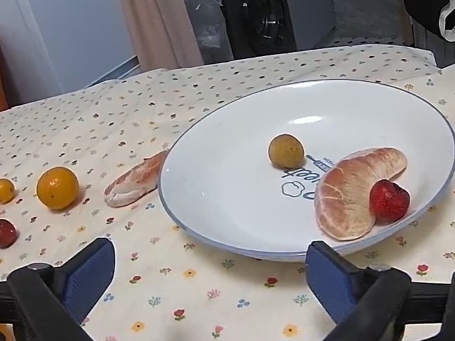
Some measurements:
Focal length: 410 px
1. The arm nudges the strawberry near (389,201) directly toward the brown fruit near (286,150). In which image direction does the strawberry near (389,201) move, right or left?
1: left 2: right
1
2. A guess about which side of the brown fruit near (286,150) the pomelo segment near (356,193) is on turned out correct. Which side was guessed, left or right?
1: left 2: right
2
